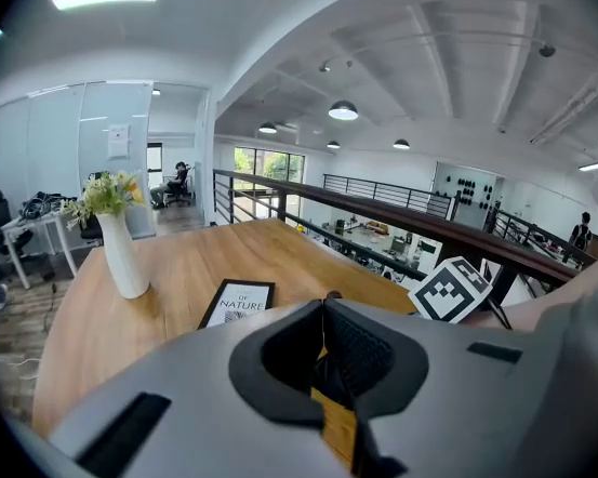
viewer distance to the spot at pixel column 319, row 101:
4.09m
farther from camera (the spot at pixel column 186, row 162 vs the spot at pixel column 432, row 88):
the spot at pixel column 186, row 162
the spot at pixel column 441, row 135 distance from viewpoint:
3.71m
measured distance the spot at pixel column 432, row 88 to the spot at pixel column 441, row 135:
2.35m
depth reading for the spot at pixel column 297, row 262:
0.62m
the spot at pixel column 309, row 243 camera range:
0.76m
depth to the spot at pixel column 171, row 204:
3.86m
